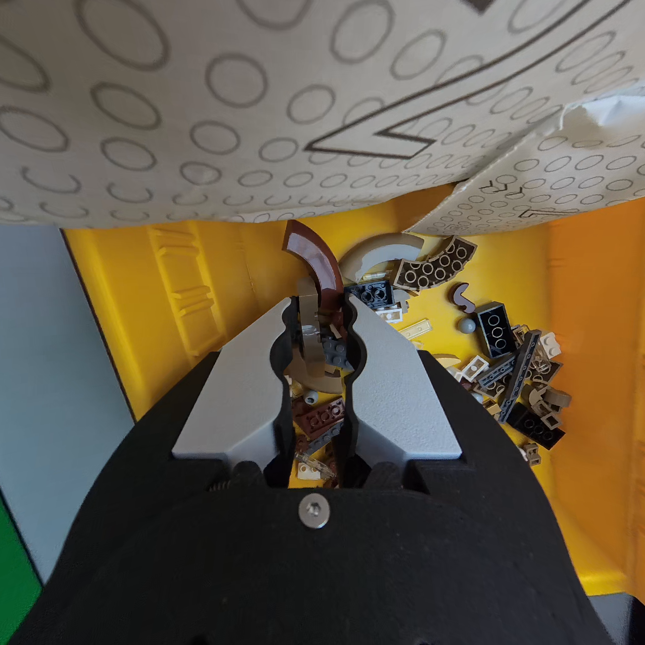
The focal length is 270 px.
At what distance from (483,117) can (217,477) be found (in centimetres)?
8.9

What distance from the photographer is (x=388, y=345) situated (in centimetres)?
9.7

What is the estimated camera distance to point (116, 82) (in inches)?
1.05

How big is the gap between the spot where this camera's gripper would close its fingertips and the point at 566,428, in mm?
183

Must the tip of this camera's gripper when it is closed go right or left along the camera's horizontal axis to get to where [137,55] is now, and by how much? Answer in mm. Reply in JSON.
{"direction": "left", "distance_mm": 16}

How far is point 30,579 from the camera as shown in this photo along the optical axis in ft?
0.498

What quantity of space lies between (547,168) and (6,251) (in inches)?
8.27

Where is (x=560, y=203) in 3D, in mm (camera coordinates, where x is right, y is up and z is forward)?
(86, 43, 98)

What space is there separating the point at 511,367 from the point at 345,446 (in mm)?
118

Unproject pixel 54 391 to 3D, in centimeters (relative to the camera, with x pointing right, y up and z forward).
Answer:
(-13.4, -3.4, 13.5)

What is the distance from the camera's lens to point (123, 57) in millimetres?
24

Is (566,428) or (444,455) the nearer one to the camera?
(444,455)

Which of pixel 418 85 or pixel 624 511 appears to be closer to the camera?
pixel 418 85

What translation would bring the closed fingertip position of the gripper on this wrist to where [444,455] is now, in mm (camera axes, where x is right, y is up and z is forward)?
(29, -45, -90)

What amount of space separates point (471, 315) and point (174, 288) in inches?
6.55

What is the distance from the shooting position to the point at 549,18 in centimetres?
3.0

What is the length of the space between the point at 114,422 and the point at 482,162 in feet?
0.631

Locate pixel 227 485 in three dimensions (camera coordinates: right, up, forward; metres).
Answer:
(-0.023, -0.039, 0.064)

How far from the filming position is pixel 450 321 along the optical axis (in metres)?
0.175

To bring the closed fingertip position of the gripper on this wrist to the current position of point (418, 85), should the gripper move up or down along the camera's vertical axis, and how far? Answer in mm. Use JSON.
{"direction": "up", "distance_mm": 16}

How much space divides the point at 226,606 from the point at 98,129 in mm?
66

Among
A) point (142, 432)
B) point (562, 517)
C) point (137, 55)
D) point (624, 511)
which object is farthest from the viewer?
point (562, 517)

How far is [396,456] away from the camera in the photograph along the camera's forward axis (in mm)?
64

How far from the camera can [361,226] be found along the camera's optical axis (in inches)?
6.44

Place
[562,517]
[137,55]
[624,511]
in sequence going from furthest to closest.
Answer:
[562,517]
[624,511]
[137,55]

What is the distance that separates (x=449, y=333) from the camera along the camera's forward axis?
0.579ft

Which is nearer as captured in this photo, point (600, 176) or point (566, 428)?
point (600, 176)
